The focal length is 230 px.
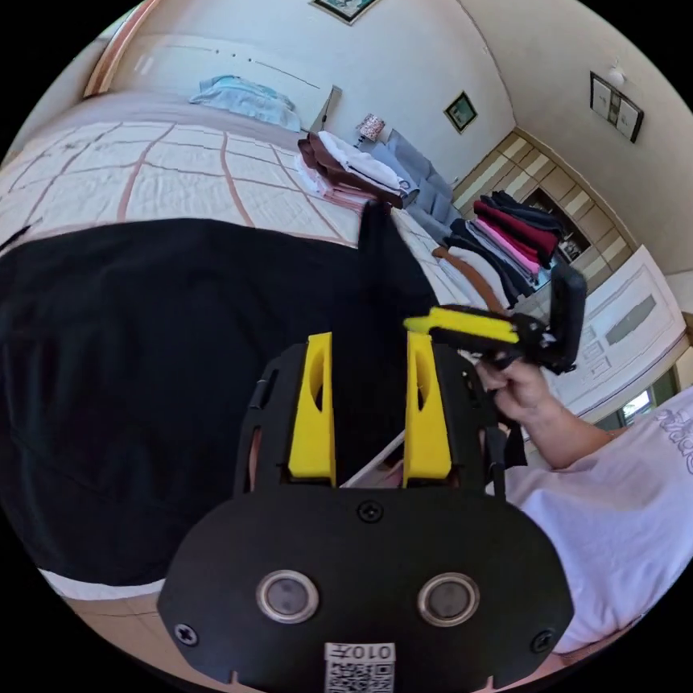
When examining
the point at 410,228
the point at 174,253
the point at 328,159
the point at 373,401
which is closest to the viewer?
the point at 174,253

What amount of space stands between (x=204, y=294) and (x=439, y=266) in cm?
81.7

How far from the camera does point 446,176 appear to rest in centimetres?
283.8

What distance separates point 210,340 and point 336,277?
0.600 ft

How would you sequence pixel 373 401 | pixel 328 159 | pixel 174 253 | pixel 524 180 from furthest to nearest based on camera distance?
pixel 524 180, pixel 328 159, pixel 373 401, pixel 174 253

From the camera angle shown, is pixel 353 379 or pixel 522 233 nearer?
pixel 353 379

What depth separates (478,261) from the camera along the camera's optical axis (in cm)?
67.7

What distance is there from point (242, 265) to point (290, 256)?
68 mm

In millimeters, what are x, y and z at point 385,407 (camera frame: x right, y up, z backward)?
(41, -67, -238)

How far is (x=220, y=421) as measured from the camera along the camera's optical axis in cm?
13.6

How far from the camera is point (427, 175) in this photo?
7.733 feet

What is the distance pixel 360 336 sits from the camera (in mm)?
261

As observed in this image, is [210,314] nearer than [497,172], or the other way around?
[210,314]

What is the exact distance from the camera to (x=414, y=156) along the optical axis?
2.039 metres

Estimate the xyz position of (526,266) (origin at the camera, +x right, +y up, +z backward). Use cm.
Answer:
(58.3, 25.9, -55.7)

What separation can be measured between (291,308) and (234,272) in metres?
0.067

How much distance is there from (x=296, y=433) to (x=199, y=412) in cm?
9.9

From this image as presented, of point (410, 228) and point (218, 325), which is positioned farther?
point (410, 228)

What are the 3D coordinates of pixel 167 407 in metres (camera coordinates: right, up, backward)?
(-0.115, -0.040, -0.117)

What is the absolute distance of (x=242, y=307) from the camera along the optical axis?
0.609ft

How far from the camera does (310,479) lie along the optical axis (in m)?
0.063

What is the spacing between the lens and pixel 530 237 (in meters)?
0.513
